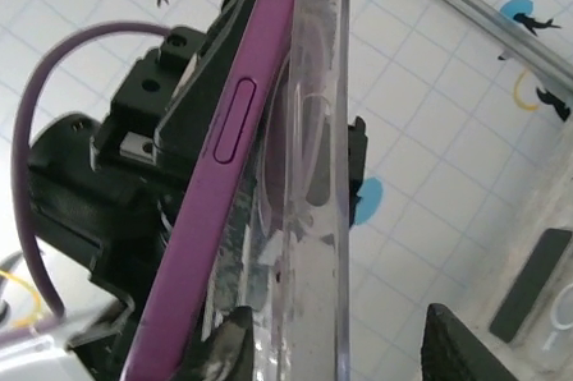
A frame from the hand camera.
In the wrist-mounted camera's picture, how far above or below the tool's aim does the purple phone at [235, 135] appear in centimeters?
3 up
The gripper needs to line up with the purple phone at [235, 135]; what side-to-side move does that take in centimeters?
2 to the left
